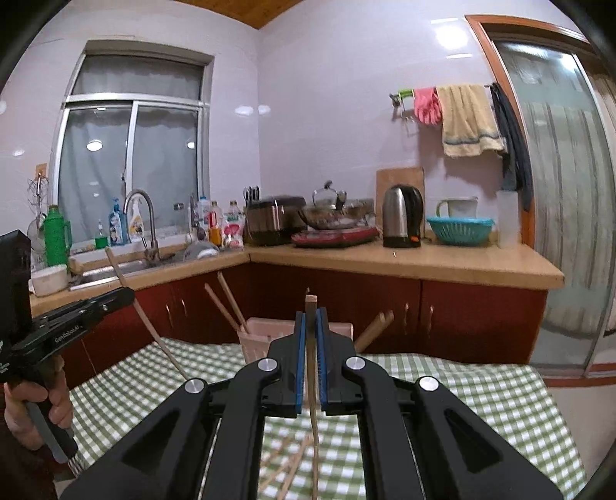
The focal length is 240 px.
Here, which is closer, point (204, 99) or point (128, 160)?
point (128, 160)

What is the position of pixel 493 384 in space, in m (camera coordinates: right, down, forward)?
(0.361, 0.246, 0.309)

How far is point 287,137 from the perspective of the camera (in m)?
1.50

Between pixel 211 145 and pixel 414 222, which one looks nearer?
pixel 414 222

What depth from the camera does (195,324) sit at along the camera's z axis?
0.82m

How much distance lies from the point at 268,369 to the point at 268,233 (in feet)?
3.47

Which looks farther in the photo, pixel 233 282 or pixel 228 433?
pixel 233 282

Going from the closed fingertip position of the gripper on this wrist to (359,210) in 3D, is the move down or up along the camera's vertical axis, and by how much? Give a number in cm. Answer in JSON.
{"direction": "up", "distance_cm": 24.3}

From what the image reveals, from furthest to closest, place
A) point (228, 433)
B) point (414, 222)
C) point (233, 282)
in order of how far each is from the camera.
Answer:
point (233, 282)
point (414, 222)
point (228, 433)

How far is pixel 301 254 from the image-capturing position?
2.819ft

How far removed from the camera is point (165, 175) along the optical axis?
1332 mm

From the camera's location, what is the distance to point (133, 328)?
24.35 inches

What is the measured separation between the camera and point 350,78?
1.10 m

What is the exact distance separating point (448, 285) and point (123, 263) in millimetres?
1431

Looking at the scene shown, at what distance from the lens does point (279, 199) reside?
109.8 cm

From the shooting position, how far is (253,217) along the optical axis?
1122 millimetres

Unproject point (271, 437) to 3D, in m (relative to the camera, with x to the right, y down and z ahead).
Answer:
(-0.061, 0.282, 0.292)

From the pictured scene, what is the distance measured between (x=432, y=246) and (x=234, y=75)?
1902 mm

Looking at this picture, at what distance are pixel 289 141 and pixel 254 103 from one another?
57.6 cm

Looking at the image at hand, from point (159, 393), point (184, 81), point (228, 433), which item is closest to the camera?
point (228, 433)

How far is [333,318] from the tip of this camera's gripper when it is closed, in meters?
0.69

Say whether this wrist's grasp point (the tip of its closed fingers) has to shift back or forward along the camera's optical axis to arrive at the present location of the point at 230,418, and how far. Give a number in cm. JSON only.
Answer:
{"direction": "back", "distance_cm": 7.9}

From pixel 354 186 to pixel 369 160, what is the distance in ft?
0.57

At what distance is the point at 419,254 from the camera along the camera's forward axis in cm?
68.5

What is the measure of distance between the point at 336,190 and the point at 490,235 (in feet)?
2.90

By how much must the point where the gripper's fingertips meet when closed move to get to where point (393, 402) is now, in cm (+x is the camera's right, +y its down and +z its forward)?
(2.3, 0.4, -7.4)

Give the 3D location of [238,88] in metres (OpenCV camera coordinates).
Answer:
(-0.573, -1.370, 1.463)
